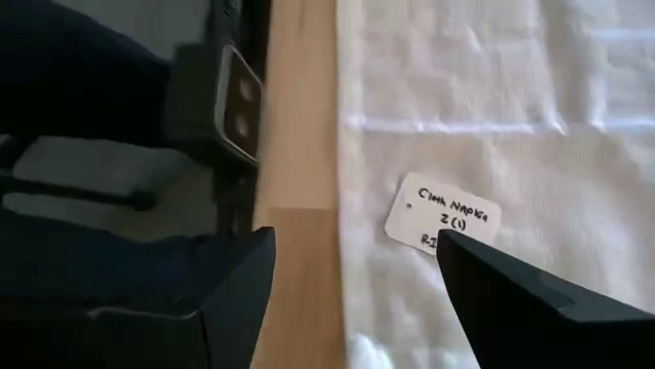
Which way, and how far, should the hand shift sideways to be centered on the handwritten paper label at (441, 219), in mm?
Looks like 46 millimeters to the right.
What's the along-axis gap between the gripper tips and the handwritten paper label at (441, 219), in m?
Around 0.052 meters forward.
